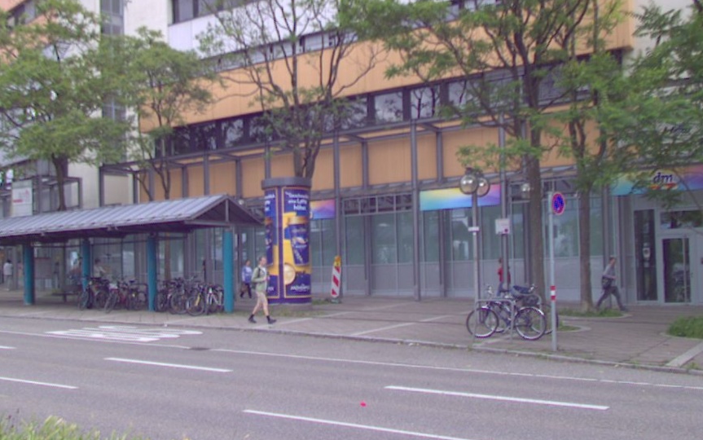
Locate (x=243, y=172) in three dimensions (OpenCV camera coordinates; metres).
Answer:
(-4.99, -2.14, 37.22)

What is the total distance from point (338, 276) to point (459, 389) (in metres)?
18.3

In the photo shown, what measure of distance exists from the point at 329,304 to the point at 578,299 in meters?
8.82

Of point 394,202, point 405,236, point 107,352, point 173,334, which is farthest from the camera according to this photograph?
point 405,236

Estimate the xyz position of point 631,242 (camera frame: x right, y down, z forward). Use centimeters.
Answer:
(950, 76, 2862)

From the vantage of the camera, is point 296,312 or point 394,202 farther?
point 394,202

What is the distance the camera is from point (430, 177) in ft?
107

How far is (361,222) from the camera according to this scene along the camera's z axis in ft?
112

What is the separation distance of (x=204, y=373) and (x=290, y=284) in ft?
39.6

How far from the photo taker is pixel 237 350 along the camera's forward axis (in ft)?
56.9

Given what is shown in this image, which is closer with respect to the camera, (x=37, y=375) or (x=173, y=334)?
(x=37, y=375)

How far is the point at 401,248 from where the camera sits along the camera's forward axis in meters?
33.1

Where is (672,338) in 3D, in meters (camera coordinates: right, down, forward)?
(6.87, 2.50, 18.04)

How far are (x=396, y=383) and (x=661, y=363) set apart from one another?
200 inches

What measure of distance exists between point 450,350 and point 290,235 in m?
9.34

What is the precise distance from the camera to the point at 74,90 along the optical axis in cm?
3253

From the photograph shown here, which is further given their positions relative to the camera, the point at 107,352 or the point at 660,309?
the point at 660,309

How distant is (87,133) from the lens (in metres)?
28.9

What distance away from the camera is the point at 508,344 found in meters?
17.3

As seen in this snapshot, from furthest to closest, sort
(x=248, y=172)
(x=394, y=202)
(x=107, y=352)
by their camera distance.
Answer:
(x=248, y=172) → (x=394, y=202) → (x=107, y=352)

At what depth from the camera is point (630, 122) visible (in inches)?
658

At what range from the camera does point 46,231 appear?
2777 cm

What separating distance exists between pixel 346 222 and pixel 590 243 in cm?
1231
